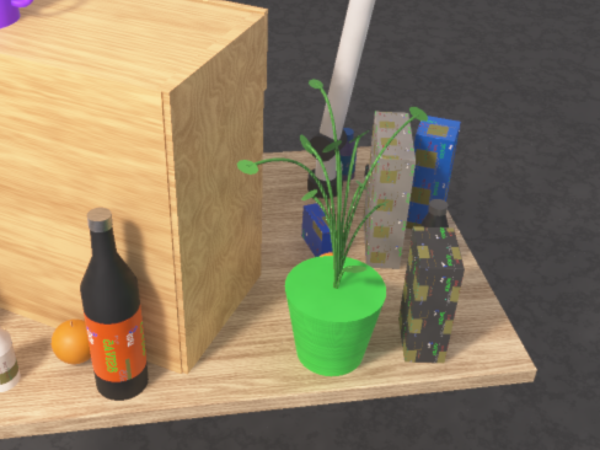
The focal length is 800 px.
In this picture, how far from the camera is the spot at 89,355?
About 1.164 m.
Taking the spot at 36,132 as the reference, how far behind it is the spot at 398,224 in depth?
About 0.318 m.
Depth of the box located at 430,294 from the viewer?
About 1.134 m.
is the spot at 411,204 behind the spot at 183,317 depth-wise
Yes.
